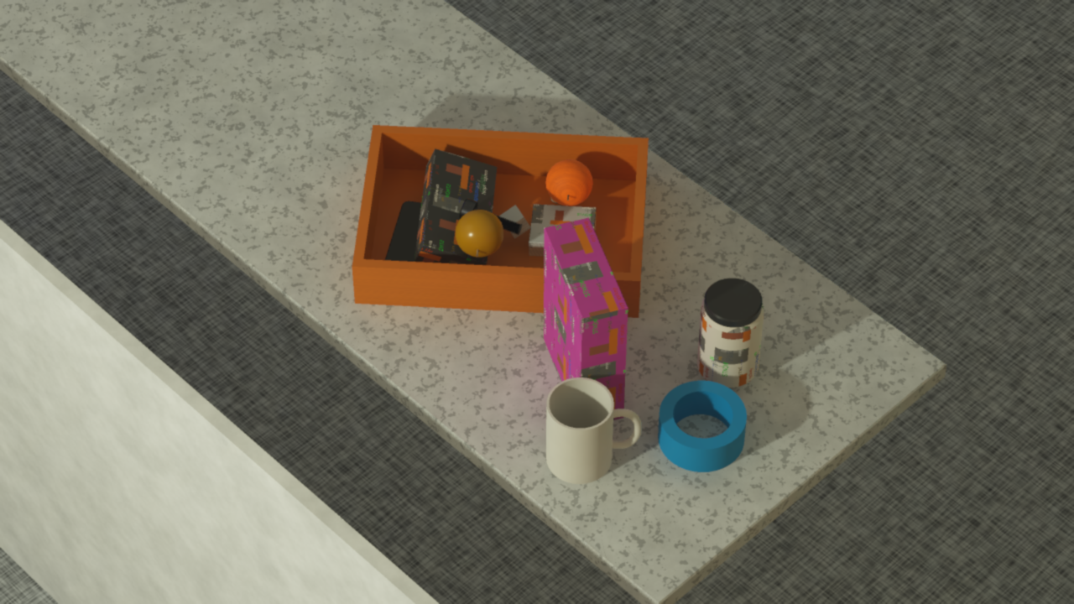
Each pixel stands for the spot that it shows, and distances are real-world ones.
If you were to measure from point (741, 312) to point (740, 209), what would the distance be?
1377 millimetres

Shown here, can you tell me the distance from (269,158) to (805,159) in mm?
1377

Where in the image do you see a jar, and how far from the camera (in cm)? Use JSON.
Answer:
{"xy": [730, 332], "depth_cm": 349.0}

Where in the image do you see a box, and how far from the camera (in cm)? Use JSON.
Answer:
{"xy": [583, 309], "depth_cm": 337.9}

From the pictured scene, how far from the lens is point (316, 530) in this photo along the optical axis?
3.307m

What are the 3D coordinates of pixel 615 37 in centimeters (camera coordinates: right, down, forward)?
(14.6, -49.4, 513.0)

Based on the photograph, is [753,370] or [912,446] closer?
[753,370]

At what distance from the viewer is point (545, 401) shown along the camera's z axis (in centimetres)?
356.7

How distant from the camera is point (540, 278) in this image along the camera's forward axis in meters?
3.610

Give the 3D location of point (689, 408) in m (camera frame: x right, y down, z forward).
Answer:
(0.196, 0.137, 3.538)

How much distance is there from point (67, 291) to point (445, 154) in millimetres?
570

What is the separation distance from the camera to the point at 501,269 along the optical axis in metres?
3.615

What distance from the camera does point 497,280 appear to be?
3620 millimetres

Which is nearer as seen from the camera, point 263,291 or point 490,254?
point 490,254

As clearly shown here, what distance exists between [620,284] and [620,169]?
250mm

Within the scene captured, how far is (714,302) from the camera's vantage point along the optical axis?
11.472ft

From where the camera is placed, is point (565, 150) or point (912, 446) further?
point (912, 446)

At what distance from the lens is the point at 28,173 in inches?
193.10

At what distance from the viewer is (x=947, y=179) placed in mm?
4894
